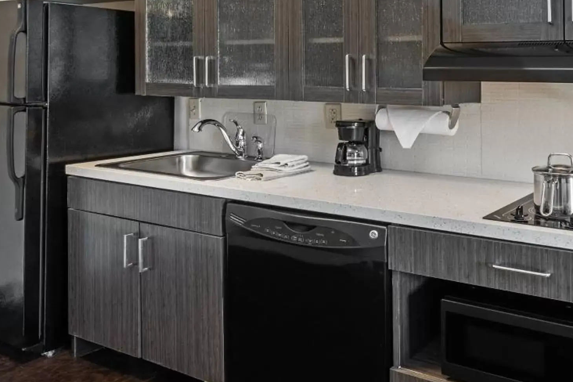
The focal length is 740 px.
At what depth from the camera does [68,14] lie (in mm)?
3401

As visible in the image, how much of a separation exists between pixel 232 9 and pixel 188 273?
1.15 m

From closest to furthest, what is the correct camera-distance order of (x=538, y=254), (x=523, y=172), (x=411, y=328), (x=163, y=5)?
(x=538, y=254), (x=411, y=328), (x=523, y=172), (x=163, y=5)

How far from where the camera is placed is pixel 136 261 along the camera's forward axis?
314 centimetres

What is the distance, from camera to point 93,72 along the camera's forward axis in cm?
352

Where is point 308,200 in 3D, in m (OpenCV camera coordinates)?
(0.08, 0.03, 2.55)

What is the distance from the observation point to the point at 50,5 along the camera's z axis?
332 cm

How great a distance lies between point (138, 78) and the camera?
3.57 m

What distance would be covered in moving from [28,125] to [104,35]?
1.95 ft

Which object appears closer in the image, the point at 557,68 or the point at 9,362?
the point at 557,68

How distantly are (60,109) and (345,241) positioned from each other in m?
1.64

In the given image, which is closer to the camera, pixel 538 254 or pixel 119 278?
pixel 538 254

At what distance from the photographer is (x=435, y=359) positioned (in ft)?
8.05

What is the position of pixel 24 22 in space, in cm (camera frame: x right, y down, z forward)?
(-115, -74, 324)

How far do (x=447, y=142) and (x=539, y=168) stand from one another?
2.73 feet

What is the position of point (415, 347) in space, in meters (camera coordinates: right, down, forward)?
(0.43, 0.52, 2.50)

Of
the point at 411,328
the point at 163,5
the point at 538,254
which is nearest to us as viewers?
the point at 538,254

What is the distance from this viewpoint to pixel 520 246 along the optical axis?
2.11m

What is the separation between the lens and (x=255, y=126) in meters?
3.66

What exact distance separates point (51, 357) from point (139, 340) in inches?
23.2

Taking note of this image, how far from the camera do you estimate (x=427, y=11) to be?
2630 mm

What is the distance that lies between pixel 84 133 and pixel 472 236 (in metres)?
2.04
